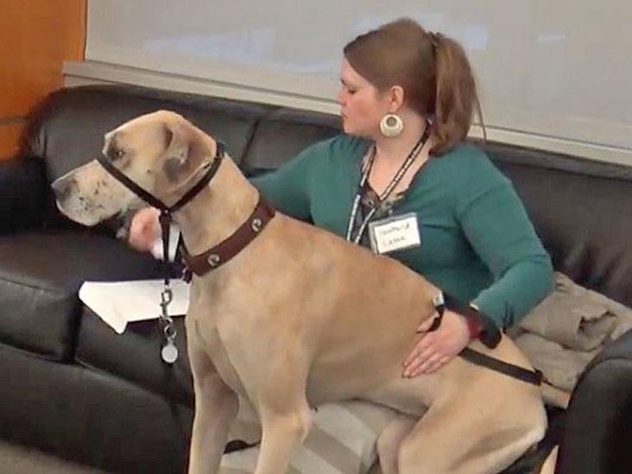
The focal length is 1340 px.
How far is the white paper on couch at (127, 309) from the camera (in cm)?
276.8
